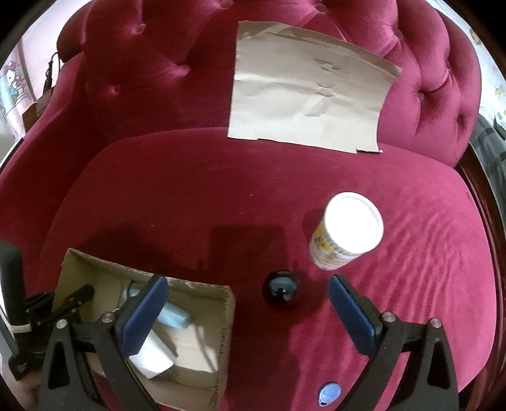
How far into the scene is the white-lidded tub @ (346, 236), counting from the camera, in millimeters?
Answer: approx. 156 millimeters
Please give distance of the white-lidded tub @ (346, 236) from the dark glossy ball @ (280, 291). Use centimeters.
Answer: approx. 7.9 centimeters
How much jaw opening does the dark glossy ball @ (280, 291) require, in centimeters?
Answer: approx. 3.4 centimeters
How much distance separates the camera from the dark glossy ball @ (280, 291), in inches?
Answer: approx. 6.8 inches
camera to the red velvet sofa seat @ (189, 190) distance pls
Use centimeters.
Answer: approx. 28.0 centimeters
